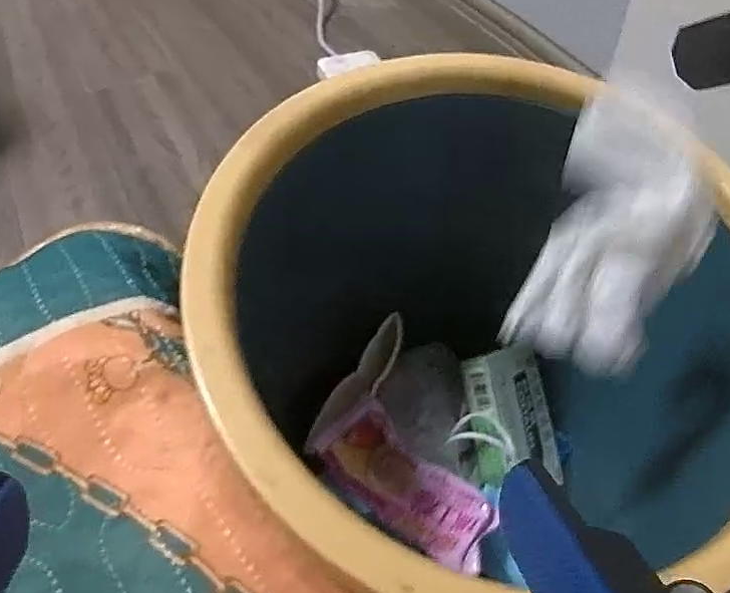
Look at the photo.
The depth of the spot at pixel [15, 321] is 20.2 centimetres.
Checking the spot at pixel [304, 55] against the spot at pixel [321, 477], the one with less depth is the spot at pixel [321, 477].
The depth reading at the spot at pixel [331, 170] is 27.4 centimetres.
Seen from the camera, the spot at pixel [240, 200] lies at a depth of 22.4 centimetres.
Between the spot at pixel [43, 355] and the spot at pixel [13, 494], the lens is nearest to the spot at pixel [13, 494].
